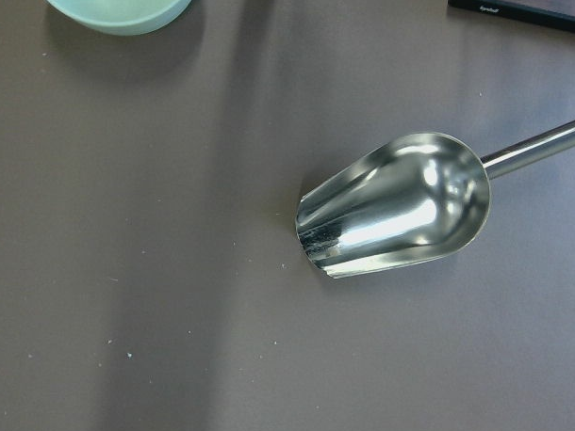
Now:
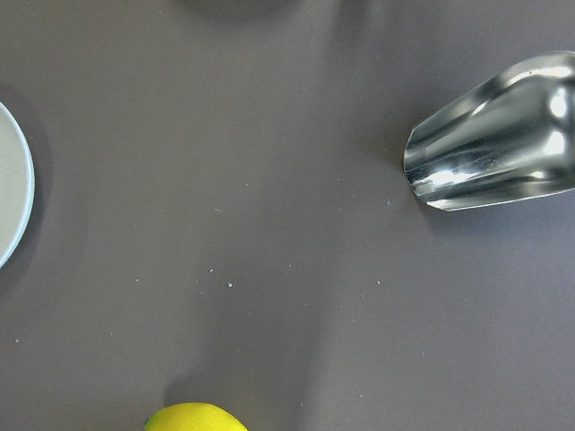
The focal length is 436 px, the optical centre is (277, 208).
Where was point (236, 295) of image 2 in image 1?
[136, 365]
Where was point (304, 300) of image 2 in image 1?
[205, 365]
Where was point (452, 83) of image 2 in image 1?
[339, 149]
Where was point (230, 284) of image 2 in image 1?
[129, 354]
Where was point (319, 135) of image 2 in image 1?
[214, 200]
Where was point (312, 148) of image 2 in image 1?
[208, 213]
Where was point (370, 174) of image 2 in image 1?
[265, 238]
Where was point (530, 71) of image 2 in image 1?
[404, 147]
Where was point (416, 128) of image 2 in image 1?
[306, 194]
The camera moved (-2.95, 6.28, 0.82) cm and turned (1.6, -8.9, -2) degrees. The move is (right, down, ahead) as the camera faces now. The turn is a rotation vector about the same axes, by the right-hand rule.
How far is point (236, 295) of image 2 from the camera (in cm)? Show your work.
Same point in image 1: (136, 365)
Lens distortion: small
With the camera's turn undone = (136, 365) rotated by (-1.6, 8.9, 2) degrees = (201, 369)
Shift in y = 369 − 295 = 74 px
Pixels from centre = 369 − 208 = 161 px
Depth = (focal length × move down − pixels from centre × move ahead) ÷ shift = (436 × 6.28 − 161 × 0.82) ÷ 74 = (2738.08 − 132.02) ÷ 74 = 2606.06 ÷ 74 = 35.2 cm
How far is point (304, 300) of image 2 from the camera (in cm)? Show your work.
Same point in image 1: (205, 365)
Lens distortion: small
With the camera's turn undone = (205, 365) rotated by (-1.6, 8.9, 2) degrees = (267, 375)
Shift in y = 375 − 300 = 75 px
Pixels from centre = 375 − 208 = 167 px
Depth = (focal length × move down − pixels from centre × move ahead) ÷ shift = (436 × 6.28 − 167 × 0.82) ÷ 75 = (2738.08 − 136.94) ÷ 75 = 2601.14 ÷ 75 = 34.7 cm
